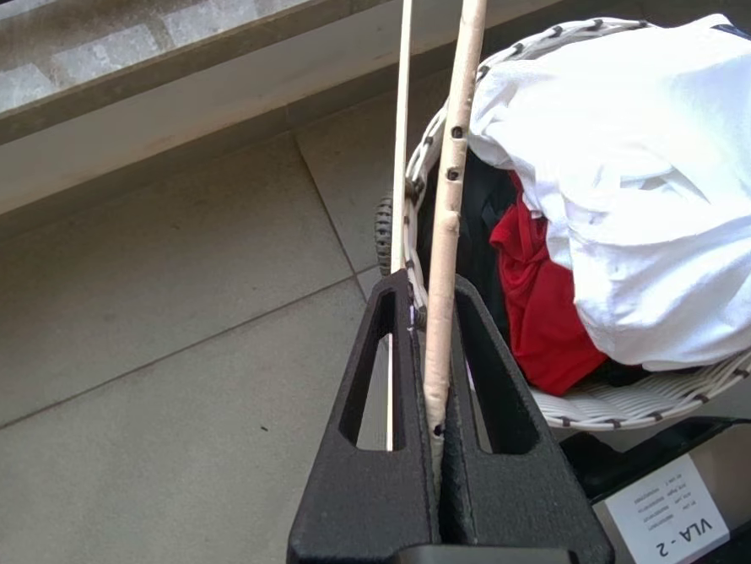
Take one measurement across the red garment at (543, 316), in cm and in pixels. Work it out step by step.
Physical size: about 16.6 cm
Endpoints: (502, 218), (572, 385)
Size in the image = sqrt((572 - 502)^2 + (385 - 218)^2) = 181 px
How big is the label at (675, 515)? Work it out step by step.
Physical size: about 9.8 cm
Endpoints: (626, 542), (711, 496)
Size in the image = sqrt((711 - 626)^2 + (542 - 496)^2) = 97 px
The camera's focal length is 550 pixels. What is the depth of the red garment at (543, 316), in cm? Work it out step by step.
Depth = focal length * physical size / size in the image = 550 * 16.6 / 181 = 50.4 cm
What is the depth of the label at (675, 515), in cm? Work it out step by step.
Depth = focal length * physical size / size in the image = 550 * 9.8 / 97 = 55.6 cm
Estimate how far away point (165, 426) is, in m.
0.750
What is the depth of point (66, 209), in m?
0.744
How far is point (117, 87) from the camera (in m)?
0.538
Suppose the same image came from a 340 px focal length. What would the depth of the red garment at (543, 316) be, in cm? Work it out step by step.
Depth = focal length * physical size / size in the image = 340 * 16.6 / 181 = 31.2 cm
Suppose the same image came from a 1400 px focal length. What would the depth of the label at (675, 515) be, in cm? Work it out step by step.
Depth = focal length * physical size / size in the image = 1400 * 9.8 / 97 = 141.4 cm
